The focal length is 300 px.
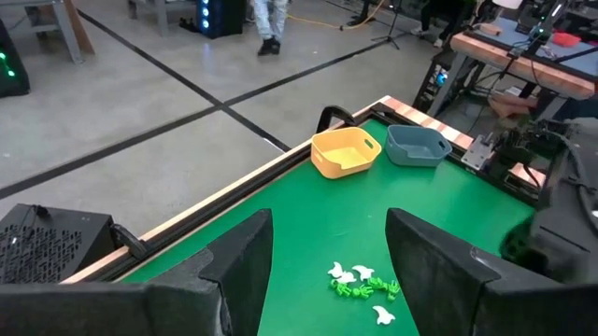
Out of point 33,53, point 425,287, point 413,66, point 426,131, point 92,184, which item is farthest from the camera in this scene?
point 413,66

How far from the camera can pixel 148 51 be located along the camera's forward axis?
2969 millimetres

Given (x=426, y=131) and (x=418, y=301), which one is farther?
(x=426, y=131)

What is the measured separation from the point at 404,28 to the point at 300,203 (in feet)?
16.857

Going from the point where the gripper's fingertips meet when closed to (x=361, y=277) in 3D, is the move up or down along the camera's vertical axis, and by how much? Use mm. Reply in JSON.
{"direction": "down", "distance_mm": 165}

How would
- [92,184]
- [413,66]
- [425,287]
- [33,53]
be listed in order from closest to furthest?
1. [425,287]
2. [92,184]
3. [33,53]
4. [413,66]

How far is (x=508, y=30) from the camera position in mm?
2260

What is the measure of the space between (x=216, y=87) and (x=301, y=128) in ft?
2.944

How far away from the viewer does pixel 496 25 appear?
90.19 inches

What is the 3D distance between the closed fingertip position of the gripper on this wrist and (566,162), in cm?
41.3

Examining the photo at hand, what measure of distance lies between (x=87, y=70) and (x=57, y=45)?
1.862 feet

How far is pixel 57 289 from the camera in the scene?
3.5cm

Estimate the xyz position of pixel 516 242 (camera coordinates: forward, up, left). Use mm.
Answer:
(304, -72, -217)

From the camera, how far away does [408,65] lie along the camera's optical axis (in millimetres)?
3959

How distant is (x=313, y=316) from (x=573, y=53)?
8.471 ft

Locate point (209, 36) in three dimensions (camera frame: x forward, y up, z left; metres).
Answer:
(3.433, 1.534, 1.050)

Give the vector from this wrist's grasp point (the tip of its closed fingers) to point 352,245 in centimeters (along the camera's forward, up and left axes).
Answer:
(46.2, -12.0, -8.6)

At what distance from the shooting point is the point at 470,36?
212.7cm

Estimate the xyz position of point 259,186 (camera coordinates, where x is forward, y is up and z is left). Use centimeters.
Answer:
(63.4, -3.1, 8.9)

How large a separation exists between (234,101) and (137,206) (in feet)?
4.203

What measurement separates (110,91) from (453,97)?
307.0cm

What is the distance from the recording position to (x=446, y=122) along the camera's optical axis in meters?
2.775

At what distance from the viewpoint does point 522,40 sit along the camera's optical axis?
6.899 ft

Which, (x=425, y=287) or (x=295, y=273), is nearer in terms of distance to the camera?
(x=425, y=287)

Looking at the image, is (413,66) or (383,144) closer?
(383,144)

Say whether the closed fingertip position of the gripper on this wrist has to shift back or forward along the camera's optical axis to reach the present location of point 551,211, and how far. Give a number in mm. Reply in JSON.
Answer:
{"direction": "forward", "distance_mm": 208}

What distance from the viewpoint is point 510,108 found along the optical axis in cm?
284.1
